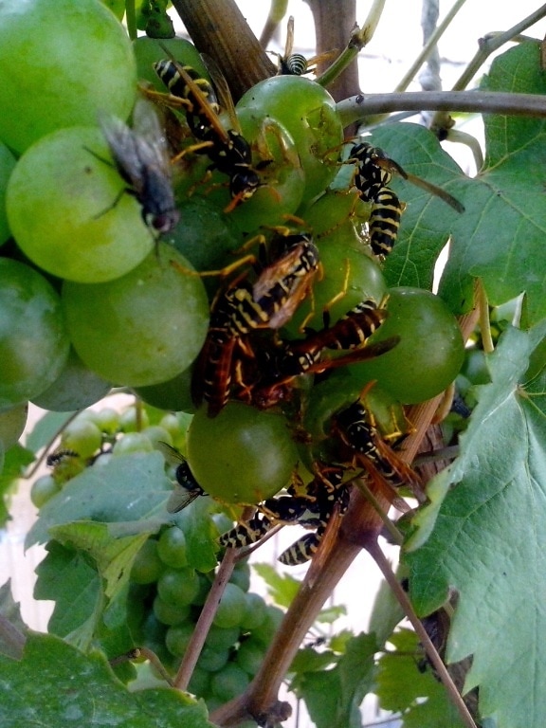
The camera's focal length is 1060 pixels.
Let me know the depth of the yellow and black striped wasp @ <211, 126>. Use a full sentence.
The distance from the camera to the yellow and black striped wasp @ <211, 126> is 13.3 cm.
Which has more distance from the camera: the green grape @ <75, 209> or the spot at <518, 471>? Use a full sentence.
Between the green grape @ <75, 209> and the spot at <518, 471>, the one that lies farther from the camera is the spot at <518, 471>.
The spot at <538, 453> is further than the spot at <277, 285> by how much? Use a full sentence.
From the viewpoint, the spot at <538, 453> is farther than the spot at <277, 285> by approximately 5.7 cm.
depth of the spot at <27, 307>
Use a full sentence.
The spot at <27, 307> has a depth from the camera of 11.9 cm.
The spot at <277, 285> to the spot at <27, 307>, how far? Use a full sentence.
Between the spot at <277, 285> and the spot at <27, 307>, the distance is 2.9 cm.
